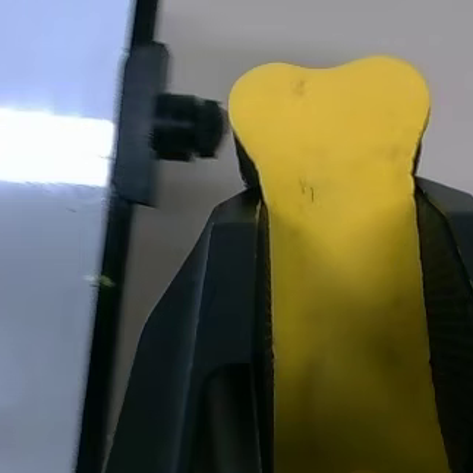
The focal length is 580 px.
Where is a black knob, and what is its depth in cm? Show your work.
Location: (189, 123)
Edge pixels: (188, 95), (188, 160)
Size in pixels = 160 - 95 = 65 px
Real size ≈ 1.4 cm
Distance = focal length · real size / size in pixels = 580 · 1.4 / 65 = 12.5 cm
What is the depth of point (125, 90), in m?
0.121
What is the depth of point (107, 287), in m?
0.114
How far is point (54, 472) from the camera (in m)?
0.106
